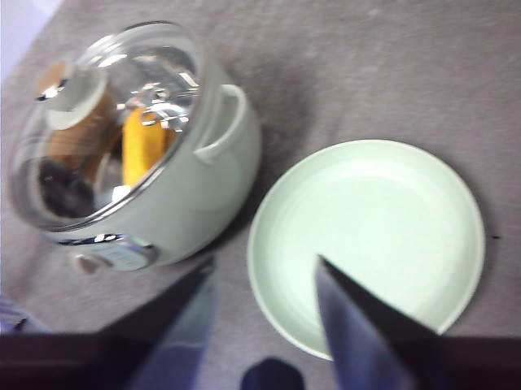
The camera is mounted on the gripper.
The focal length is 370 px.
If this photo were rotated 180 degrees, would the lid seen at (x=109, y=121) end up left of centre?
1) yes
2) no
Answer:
2) no
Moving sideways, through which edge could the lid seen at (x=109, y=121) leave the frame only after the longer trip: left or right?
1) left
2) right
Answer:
2) right
